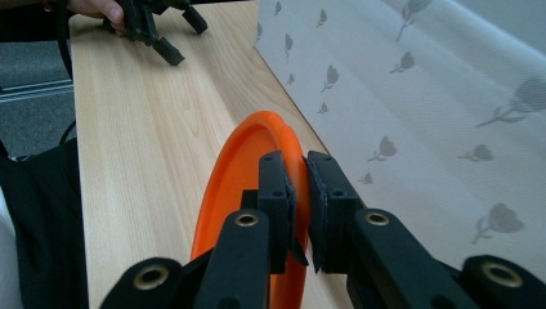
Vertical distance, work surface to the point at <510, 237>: 0.111 meters
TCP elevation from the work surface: 0.170 meters
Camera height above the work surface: 0.261 meters
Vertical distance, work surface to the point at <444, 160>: 0.116 meters
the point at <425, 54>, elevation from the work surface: 0.164 meters
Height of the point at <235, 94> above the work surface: 0.000 meters
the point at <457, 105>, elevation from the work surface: 0.152 meters
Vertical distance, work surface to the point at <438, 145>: 0.121 meters
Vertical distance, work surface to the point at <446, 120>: 0.139 meters
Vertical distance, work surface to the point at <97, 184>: 0.000 meters
